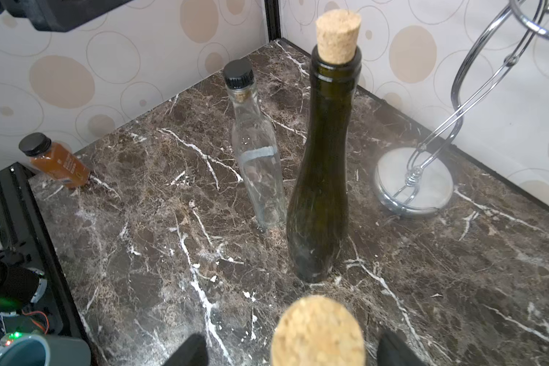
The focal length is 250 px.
<question>Relative to my gripper, is the dark green corked bottle @ x=316, y=221 on the left or the right? Reply in plain English.</question>
<answer>To line up with the dark green corked bottle @ x=316, y=221, the gripper must shift right.</answer>
<question>What is the lateral distance, with direction, from the gripper tips to the cork @ x=338, y=24? Reply in plain English.</question>
<answer>To be in line with the cork @ x=338, y=24, the fingertips should slide 0.021m right.</answer>
<question>Is it an upward or downward move in the gripper's image to point at the cork @ x=338, y=24? Reply in plain English.</question>
<answer>Going by the hand-eye camera, the hand must shift toward the cork @ x=338, y=24 up.</answer>
